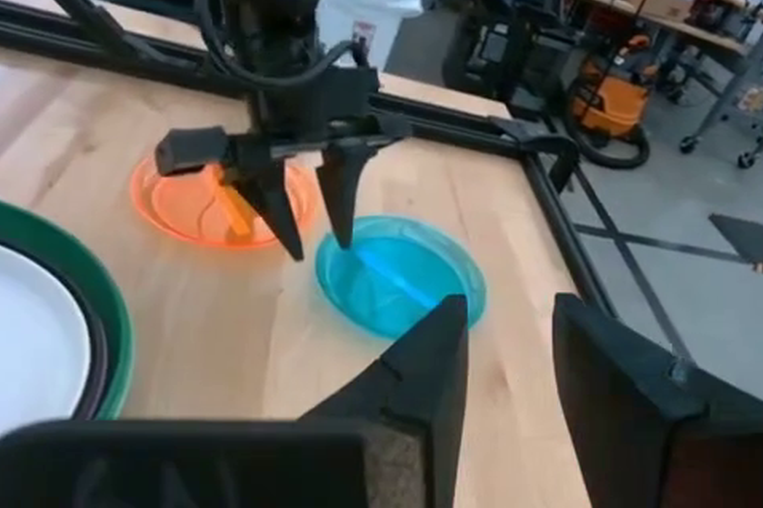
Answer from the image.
What would it take, sideways and vertically, for the arm to point at the white plate at x=16, y=334? Tell me briefly.
Just 246 millimeters left and 96 millimeters down.
In the direction the gripper is pointing, how far off is the white plate at x=16, y=334? Tell me briefly.
About 140 millimeters.
If the gripper were to line up with the translucent blue plate at x=407, y=267, would it shift left or right? Tell me briefly.
The translucent blue plate at x=407, y=267? left.
What's the camera depth reading for the translucent blue plate at x=407, y=267? Tell me briefly.
That's 483 millimeters.
